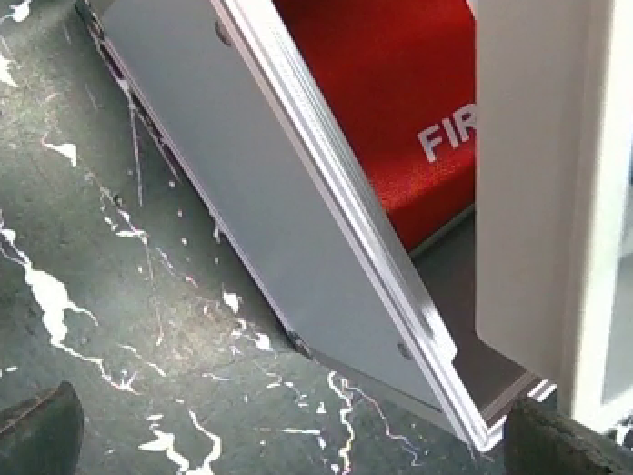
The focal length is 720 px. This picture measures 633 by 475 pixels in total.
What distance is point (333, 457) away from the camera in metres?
0.31

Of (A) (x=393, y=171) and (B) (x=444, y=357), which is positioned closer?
(B) (x=444, y=357)

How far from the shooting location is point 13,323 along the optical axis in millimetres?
247

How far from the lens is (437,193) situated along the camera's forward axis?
0.30 metres

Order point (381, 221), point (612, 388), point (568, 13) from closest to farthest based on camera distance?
point (568, 13), point (612, 388), point (381, 221)

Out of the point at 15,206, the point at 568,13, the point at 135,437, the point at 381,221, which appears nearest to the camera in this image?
the point at 568,13

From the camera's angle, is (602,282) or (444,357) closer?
(602,282)

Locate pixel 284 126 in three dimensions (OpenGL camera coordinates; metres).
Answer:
(-0.008, 0.026, -0.173)

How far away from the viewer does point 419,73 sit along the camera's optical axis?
0.29 m

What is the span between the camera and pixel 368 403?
1.031ft

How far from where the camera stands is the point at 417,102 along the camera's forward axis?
0.966 feet

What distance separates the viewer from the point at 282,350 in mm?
294

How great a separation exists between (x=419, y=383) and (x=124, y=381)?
0.12 metres

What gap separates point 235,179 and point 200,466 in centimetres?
12.4

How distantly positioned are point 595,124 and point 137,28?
15.6cm

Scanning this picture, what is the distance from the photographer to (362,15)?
11.31 inches

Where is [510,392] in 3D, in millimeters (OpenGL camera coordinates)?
(54, -44, -199)

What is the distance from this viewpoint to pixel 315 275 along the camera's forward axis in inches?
8.86

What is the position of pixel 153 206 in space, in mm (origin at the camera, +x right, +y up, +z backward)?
(-60, 11, -266)

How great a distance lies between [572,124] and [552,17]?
0.054 ft

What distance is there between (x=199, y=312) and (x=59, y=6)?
4.66 inches

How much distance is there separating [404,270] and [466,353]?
1.92 inches

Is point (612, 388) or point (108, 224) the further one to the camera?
point (108, 224)
